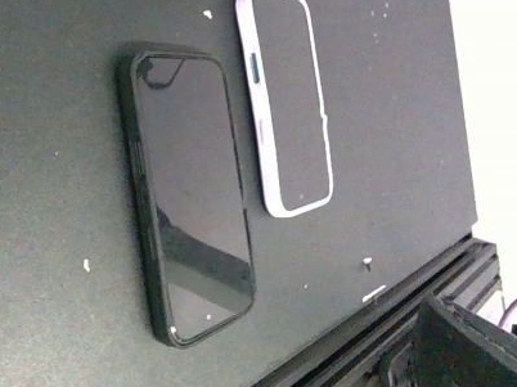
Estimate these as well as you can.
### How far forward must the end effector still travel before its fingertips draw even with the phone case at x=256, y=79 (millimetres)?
238 mm

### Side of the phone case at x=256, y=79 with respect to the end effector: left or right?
Right

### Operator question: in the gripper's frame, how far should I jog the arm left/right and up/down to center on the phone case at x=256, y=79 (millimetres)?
39 mm right, 25 mm down

